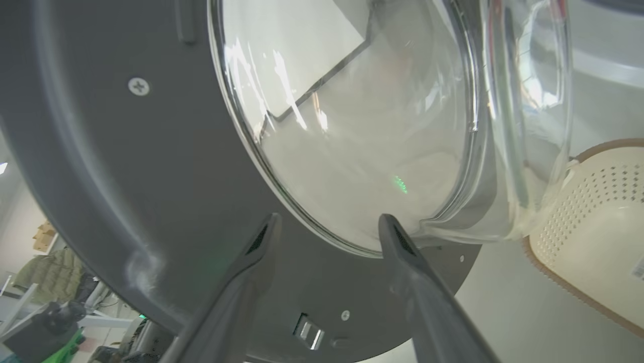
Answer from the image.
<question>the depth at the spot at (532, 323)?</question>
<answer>In camera coordinates, the spot at (532, 323) has a depth of 43.7 cm.</answer>
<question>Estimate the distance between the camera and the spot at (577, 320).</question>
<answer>From where the picture was taken, the spot at (577, 320) is about 39.1 cm away.</answer>
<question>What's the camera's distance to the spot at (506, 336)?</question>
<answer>Relative to the camera, the spot at (506, 336) sits at a depth of 45.4 cm.</answer>
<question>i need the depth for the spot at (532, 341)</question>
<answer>Relative to the camera, the spot at (532, 341) sits at a depth of 42.2 cm.</answer>
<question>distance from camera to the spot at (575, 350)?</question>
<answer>The scene depth at the spot at (575, 350) is 37.5 cm.</answer>
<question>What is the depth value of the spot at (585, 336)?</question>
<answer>The camera is separated from the spot at (585, 336) by 37.5 cm.</answer>
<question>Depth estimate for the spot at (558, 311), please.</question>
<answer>The picture puts the spot at (558, 311) at a depth of 41.7 cm.</answer>
